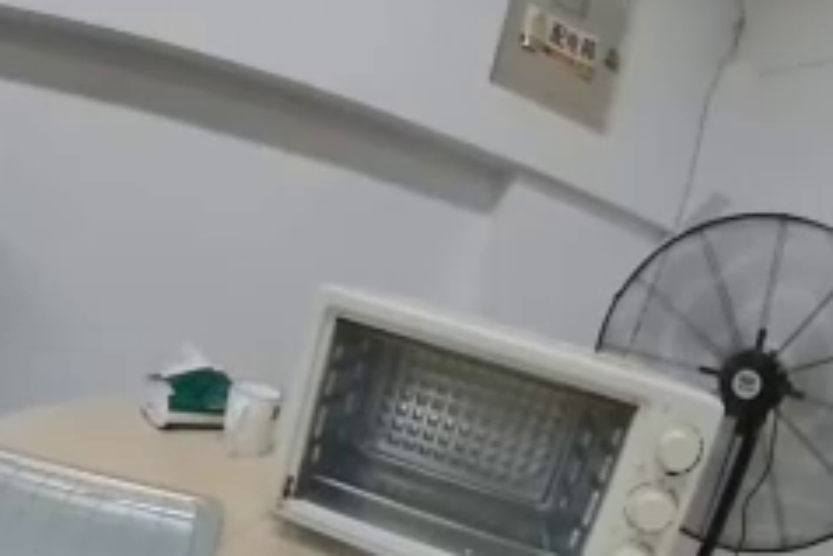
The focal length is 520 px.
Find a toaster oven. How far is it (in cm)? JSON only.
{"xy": [502, 463], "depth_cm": 73.8}
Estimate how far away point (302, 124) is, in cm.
138.8
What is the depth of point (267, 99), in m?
1.344
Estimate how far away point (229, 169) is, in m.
1.357
